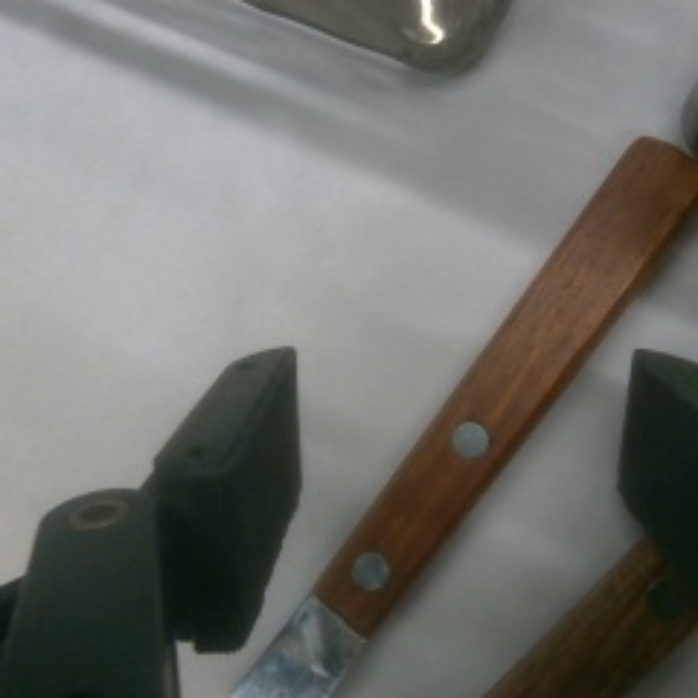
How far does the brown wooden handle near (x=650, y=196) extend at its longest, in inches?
Approx. 3.8 in
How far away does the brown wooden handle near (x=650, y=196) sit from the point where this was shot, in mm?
Approx. 106 mm
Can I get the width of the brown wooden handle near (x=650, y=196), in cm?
Approx. 1.3 cm
